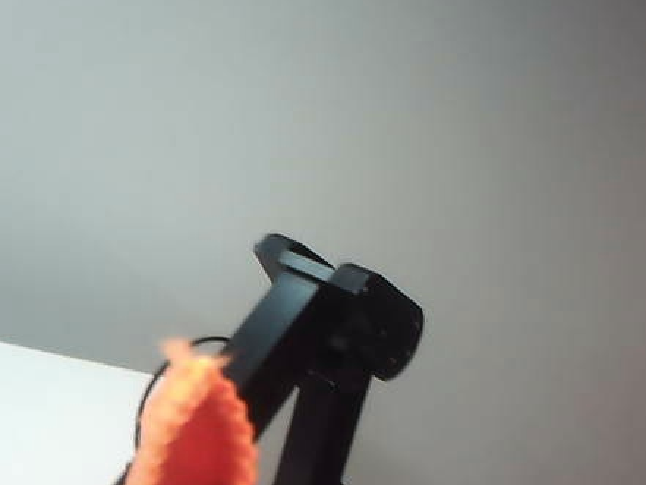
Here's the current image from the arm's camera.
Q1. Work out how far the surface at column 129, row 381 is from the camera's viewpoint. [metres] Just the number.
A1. 1.12

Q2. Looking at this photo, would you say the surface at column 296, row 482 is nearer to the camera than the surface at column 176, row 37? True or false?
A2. true

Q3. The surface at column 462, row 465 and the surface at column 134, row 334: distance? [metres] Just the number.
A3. 0.80

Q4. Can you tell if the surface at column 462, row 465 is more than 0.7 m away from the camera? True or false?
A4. true

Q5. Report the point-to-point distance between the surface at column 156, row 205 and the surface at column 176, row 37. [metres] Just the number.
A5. 0.32

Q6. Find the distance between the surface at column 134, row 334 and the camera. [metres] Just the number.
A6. 1.36

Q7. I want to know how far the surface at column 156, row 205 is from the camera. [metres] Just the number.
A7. 1.30

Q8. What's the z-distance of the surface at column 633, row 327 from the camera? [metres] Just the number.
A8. 1.49

